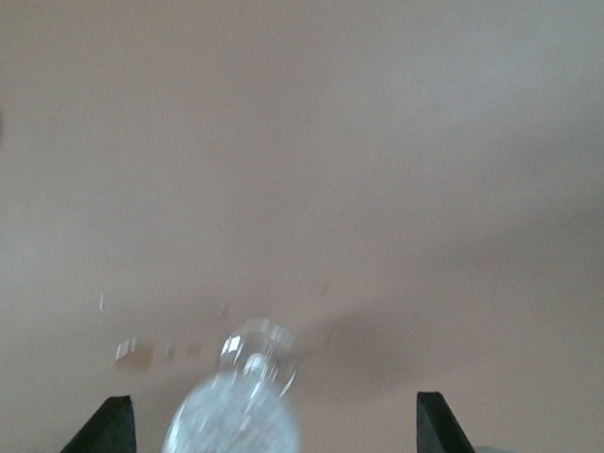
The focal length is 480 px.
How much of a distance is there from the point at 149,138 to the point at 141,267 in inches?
4.39

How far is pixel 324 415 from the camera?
42.3 cm

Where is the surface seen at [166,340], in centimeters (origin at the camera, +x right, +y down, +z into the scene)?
(-11.9, 10.1, 42.1)

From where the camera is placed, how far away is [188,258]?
0.414 meters

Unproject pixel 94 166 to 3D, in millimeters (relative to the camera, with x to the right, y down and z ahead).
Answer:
(-177, -51, 410)

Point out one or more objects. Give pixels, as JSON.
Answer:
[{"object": "glass", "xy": [227, 448]}]

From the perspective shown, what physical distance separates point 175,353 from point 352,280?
168 millimetres

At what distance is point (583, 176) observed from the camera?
0.404 meters

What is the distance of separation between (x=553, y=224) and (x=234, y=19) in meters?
0.322

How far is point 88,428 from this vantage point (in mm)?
127

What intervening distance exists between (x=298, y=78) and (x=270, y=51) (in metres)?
0.033

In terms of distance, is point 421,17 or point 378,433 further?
point 378,433

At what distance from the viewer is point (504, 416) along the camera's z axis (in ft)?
1.382

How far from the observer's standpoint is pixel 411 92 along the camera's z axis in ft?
1.313

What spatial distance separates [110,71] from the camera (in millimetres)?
403

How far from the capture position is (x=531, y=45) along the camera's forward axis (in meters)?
0.396
